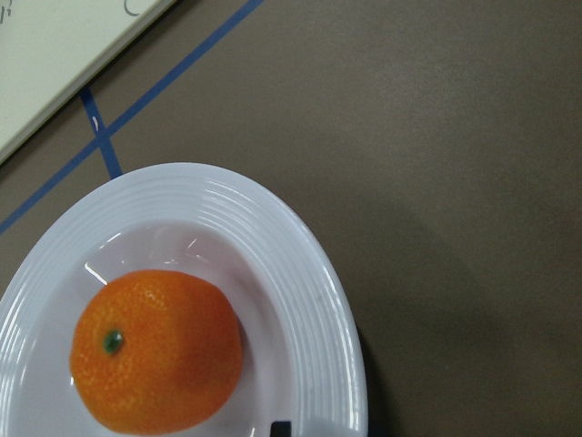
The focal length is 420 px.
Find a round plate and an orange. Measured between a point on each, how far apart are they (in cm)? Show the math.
Round plate: pixel (201, 220), depth ≈ 18.5 cm
Orange: pixel (156, 360), depth ≈ 15.4 cm
Difference in the image plane ≈ 5.2 cm
Depth difference = 18.5 − 15.4 = 3.1 cm
Total distance = √(difference in the image plane² + depth difference²) = √(5.2² + 3.1²) = 6.1 cm
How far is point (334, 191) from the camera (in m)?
0.214
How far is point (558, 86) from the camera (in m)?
0.184
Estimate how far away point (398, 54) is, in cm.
22.2
